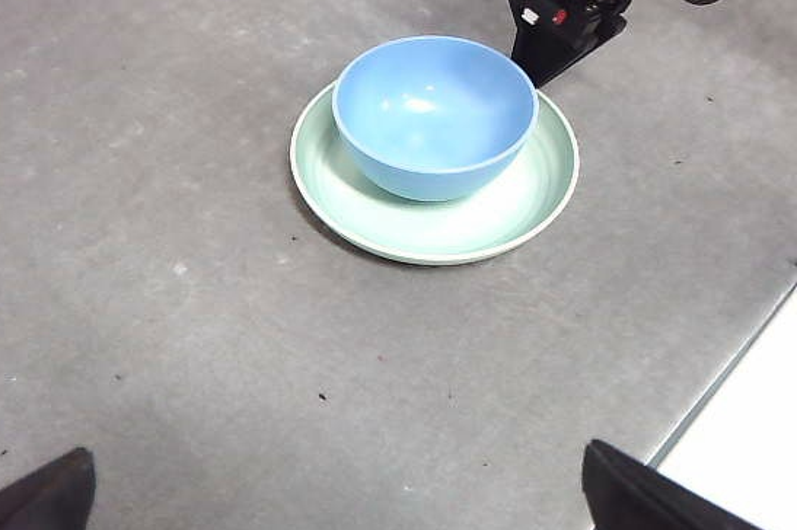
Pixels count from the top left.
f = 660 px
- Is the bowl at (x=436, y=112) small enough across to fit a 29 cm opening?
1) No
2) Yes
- 2
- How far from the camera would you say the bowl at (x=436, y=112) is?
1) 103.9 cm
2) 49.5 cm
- 2
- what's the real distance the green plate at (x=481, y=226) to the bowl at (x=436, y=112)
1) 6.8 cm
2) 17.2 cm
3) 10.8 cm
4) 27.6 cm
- 3
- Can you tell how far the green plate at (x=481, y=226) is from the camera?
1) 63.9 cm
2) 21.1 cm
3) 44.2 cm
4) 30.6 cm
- 3
